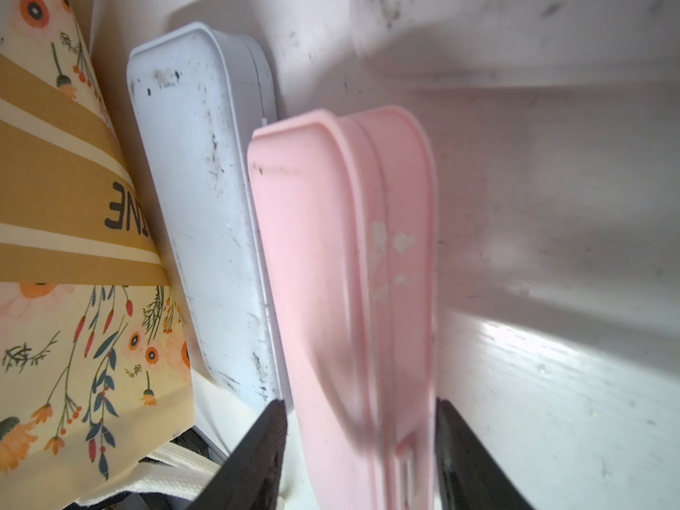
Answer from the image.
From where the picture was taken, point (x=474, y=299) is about 10.6 cm away.
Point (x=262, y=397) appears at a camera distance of 18.4 cm.
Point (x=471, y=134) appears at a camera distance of 9.1 cm.
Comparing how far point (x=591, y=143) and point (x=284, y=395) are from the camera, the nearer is point (x=591, y=143).
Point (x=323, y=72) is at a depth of 11.7 cm.
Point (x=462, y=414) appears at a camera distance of 12.5 cm.
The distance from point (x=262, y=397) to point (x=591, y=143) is 19.6 cm.
